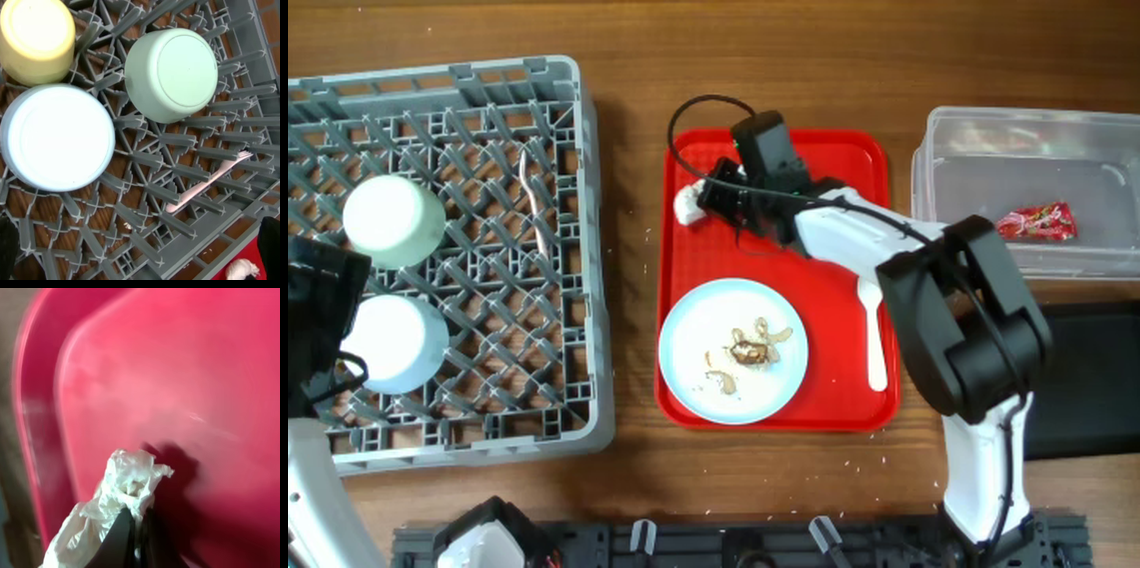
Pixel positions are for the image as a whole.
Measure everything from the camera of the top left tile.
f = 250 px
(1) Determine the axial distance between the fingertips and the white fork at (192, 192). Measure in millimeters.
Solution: About 233 mm
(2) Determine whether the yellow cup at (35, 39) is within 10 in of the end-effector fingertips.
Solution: Yes
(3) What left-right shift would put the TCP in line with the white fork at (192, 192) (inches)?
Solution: Right: 3.2 in
